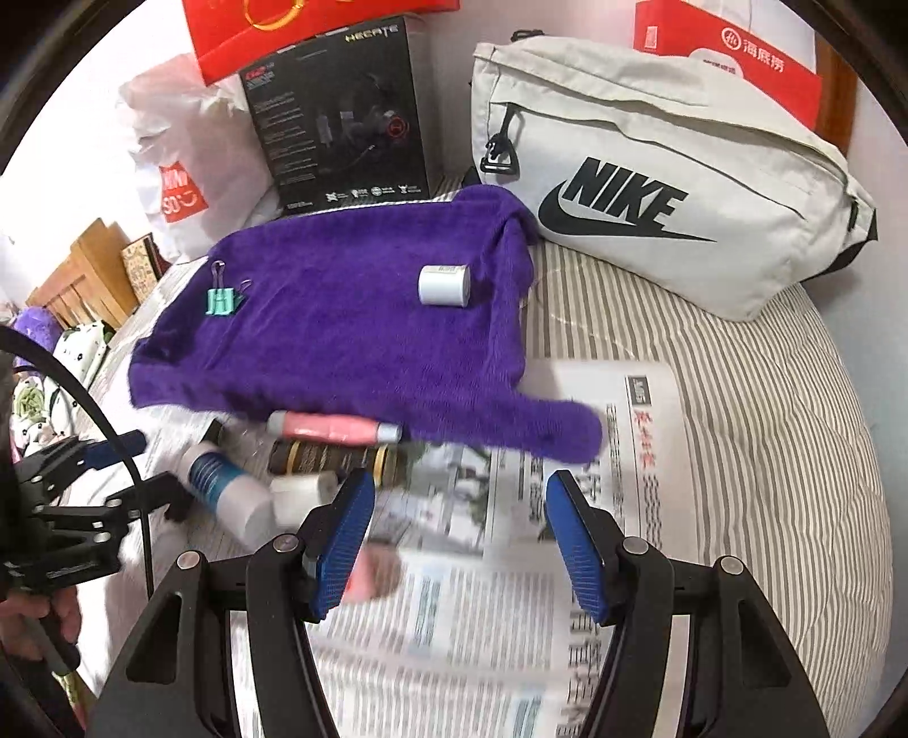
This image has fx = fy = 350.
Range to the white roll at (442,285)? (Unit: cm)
23 cm.

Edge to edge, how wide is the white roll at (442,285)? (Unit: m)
0.04 m.

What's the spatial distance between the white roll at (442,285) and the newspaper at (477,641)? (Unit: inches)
8 in.

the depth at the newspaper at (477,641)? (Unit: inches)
5 in.

